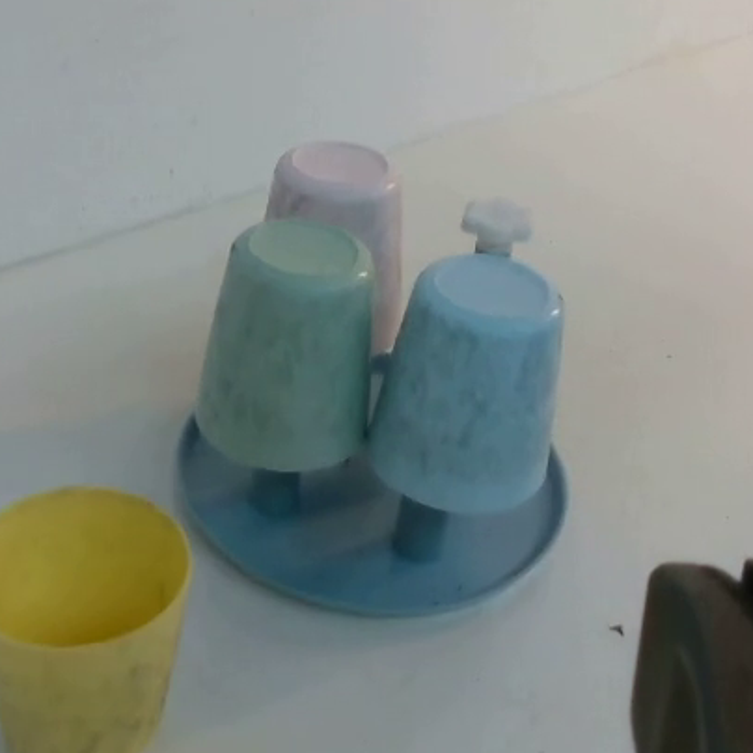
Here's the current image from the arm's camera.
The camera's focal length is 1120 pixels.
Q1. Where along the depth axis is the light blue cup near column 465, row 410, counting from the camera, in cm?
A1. Estimated at 42.9 centimetres.

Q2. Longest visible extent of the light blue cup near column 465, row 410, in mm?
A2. About 103 millimetres.

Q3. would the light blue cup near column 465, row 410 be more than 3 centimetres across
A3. Yes.

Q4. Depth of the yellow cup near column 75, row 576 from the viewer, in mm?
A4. Looks like 419 millimetres.

